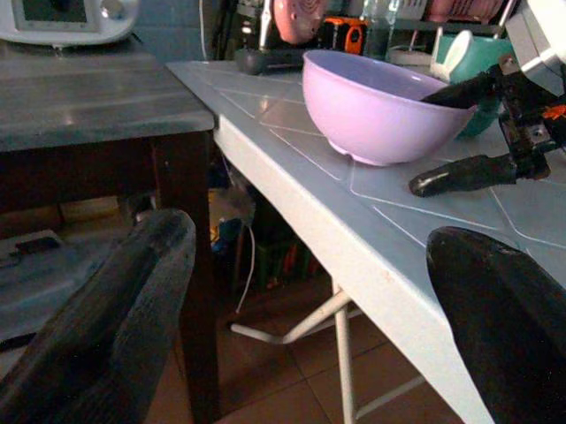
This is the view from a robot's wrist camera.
extra depth of the surface at (x=340, y=304) over the surface at (x=424, y=227) (centimetres) = 42
camera-to-surface at (x=49, y=100) distance (centimetres) = 39
real distance the surface at (x=523, y=247) to the surface at (x=424, y=227) (centimetres) = 6
the surface at (x=523, y=247) depth (from camera) (centimetres) = 21
the surface at (x=519, y=392)-the surface at (x=430, y=307) closer to camera = surface at (x=519, y=392)
depth reading for the surface at (x=385, y=234) (centimetres) = 22
